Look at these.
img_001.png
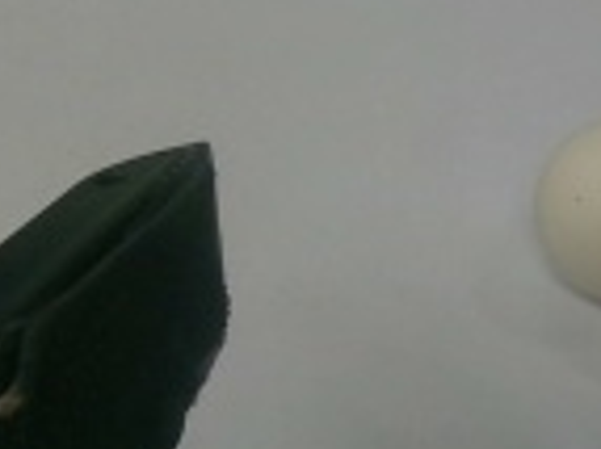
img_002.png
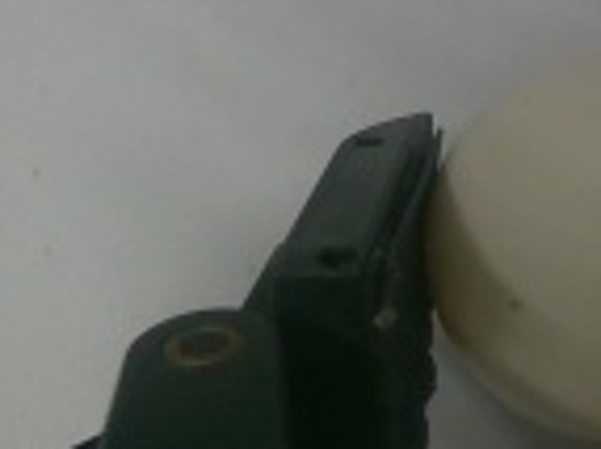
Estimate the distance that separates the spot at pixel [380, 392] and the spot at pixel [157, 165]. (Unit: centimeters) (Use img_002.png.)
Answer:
6.2
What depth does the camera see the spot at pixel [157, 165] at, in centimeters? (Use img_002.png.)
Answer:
12.9
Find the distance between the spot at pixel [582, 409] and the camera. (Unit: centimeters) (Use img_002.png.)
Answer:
8.1
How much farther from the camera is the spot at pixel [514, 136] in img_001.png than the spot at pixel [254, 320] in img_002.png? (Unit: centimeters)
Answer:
16.4
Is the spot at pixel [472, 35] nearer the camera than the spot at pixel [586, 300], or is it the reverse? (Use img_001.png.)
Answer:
spot at pixel [586, 300]
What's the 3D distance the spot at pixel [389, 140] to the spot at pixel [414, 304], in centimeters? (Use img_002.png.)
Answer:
1.8
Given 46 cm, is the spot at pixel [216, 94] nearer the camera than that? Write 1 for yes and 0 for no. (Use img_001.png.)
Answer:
1
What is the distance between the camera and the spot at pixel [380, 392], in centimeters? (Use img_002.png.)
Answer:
7.7
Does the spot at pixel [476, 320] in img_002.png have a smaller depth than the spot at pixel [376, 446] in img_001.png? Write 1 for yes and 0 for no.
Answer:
1
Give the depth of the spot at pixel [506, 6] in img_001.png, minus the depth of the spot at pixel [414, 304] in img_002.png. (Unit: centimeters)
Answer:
18.7
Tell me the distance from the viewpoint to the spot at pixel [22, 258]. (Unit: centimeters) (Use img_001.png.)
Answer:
7.7
